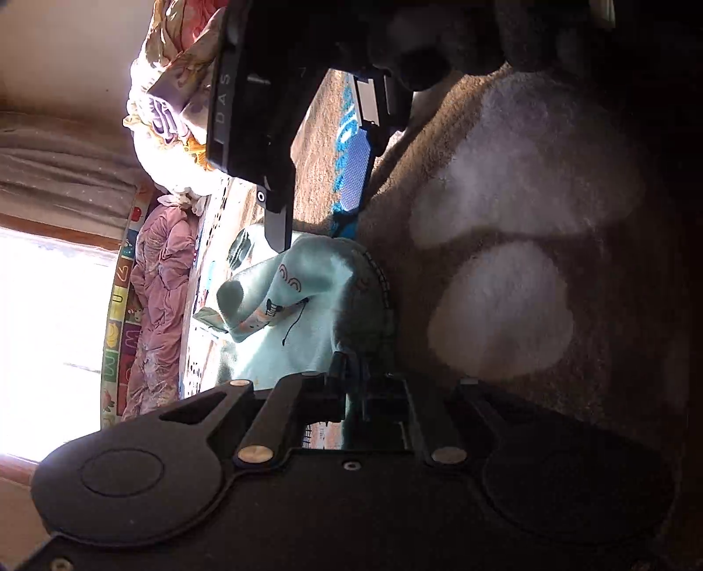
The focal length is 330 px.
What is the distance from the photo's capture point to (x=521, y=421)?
0.232 feet

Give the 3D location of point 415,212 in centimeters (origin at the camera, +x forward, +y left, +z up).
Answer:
(16.3, -3.2, 3.6)

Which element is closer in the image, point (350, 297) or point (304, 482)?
point (304, 482)

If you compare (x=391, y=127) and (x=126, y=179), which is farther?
(x=126, y=179)

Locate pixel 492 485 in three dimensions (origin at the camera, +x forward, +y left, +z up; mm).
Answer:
(48, -26, -37)

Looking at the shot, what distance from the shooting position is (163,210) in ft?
4.42

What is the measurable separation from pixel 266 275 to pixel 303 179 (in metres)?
0.12

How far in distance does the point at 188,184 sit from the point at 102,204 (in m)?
0.85

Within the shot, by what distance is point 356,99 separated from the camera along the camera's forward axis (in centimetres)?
15.9

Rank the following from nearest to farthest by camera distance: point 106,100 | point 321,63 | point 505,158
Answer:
point 321,63 → point 505,158 → point 106,100

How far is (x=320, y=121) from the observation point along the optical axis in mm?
299

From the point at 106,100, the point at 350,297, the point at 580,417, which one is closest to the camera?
the point at 580,417

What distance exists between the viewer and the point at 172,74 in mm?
368

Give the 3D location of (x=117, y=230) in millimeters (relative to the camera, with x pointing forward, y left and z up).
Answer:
(1490, 1333, 299)

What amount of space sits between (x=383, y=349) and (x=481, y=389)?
0.227ft

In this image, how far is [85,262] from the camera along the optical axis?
1.40m

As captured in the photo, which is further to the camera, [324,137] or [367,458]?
[324,137]

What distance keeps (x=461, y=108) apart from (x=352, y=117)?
0.390 ft

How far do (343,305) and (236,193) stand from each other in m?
0.57

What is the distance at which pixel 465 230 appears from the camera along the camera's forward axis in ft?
0.44

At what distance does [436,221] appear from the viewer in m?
0.15

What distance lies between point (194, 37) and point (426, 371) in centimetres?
83.3

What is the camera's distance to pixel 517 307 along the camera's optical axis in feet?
0.36
